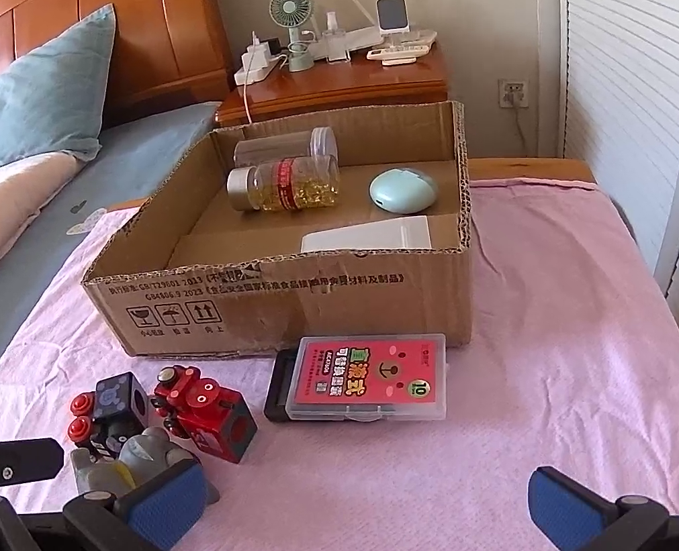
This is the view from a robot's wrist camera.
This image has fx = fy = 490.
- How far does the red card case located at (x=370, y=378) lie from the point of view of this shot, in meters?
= 0.275
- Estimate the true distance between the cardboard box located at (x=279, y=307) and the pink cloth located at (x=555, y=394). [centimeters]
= 17.0
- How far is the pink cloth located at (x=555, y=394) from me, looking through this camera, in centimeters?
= 26.1
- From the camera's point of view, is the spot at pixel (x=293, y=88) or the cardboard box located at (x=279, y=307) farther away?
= spot at pixel (x=293, y=88)
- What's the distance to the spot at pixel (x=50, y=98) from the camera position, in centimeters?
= 96.9
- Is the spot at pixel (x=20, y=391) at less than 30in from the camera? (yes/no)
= yes
